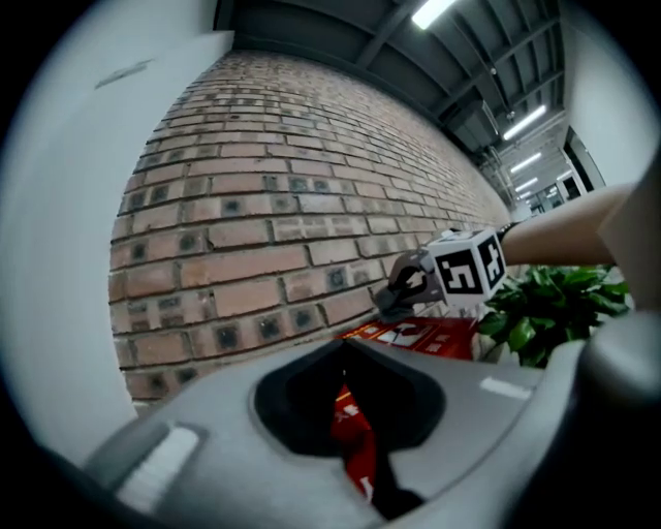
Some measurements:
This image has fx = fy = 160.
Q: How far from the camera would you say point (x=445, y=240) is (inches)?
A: ~6.4 inches
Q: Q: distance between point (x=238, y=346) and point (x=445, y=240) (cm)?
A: ~34.1 centimetres
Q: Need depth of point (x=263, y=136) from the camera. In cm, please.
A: ~34.8 centimetres
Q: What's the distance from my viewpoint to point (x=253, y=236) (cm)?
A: ~27.6 centimetres
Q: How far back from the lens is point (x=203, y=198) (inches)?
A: ~9.8 inches
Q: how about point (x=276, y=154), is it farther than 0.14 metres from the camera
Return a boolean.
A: True
